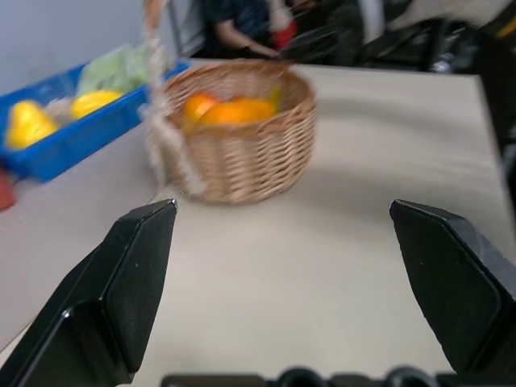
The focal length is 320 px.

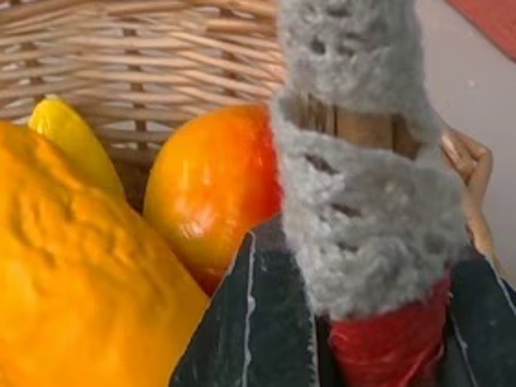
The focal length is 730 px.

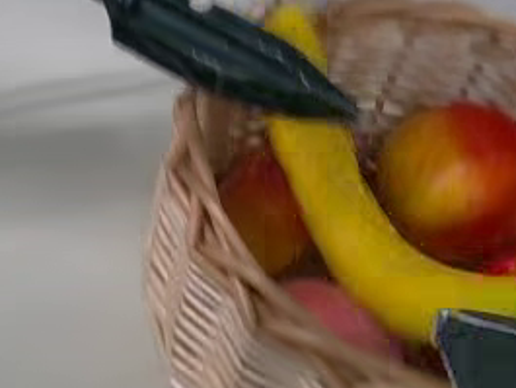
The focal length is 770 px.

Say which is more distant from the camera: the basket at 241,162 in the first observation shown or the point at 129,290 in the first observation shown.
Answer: the basket at 241,162 in the first observation shown
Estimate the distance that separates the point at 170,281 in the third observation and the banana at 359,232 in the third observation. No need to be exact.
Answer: 7 cm
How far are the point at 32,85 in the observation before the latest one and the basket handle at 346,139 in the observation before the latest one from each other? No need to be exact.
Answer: 20 cm
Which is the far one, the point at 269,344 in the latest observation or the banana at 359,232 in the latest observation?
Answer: the banana at 359,232 in the latest observation
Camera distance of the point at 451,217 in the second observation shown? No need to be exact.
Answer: 6 cm
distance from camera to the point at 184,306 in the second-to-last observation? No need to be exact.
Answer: 16 cm
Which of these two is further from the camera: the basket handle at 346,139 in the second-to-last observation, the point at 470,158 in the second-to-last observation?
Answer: the point at 470,158 in the second-to-last observation
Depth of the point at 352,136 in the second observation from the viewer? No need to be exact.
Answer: 6 cm
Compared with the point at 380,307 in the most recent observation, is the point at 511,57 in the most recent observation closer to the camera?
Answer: nope
